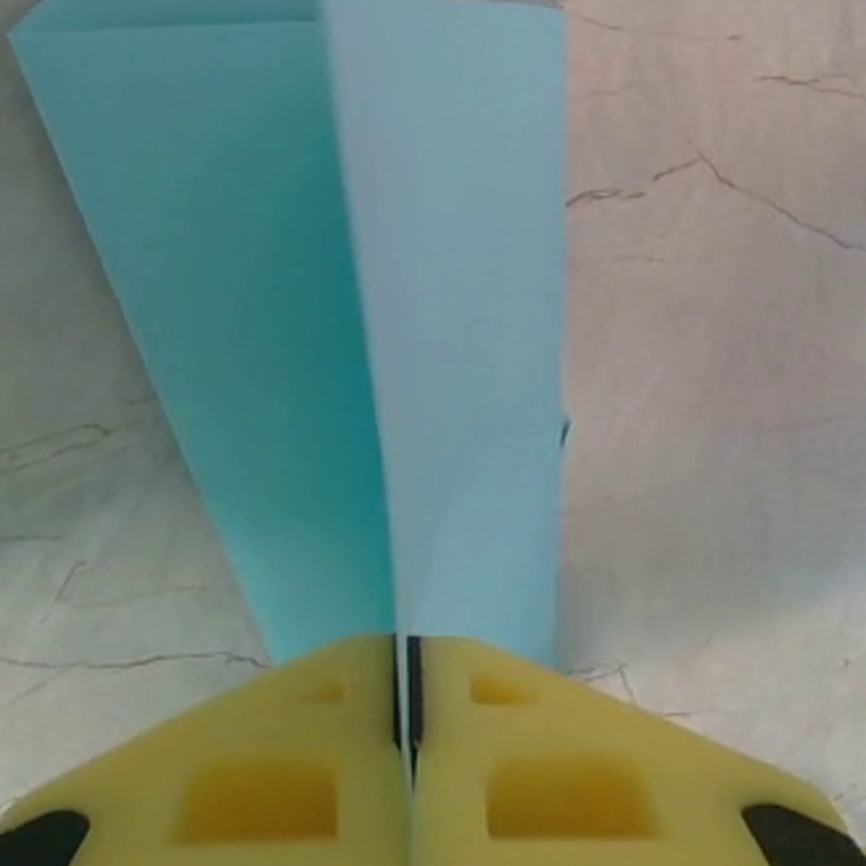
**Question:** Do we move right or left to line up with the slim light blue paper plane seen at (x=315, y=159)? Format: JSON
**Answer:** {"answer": "left"}

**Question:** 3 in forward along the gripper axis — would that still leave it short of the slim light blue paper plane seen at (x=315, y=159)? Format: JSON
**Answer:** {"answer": false}

